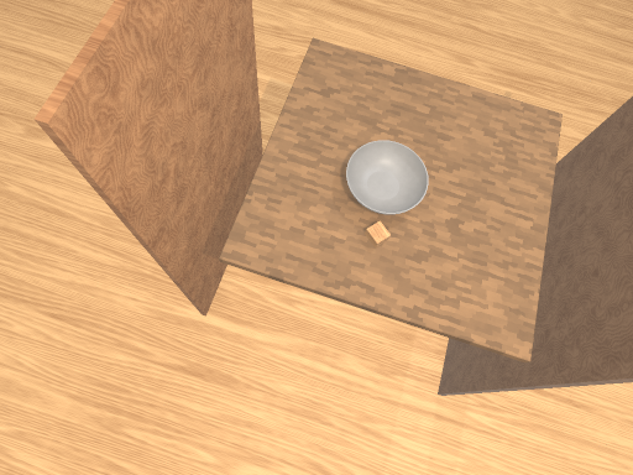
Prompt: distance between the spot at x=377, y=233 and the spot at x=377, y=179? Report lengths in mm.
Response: 154

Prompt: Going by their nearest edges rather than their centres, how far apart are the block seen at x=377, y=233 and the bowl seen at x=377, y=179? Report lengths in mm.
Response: 17

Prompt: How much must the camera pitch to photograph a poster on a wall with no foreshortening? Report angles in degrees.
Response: 69

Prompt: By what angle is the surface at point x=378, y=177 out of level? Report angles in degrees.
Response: 0

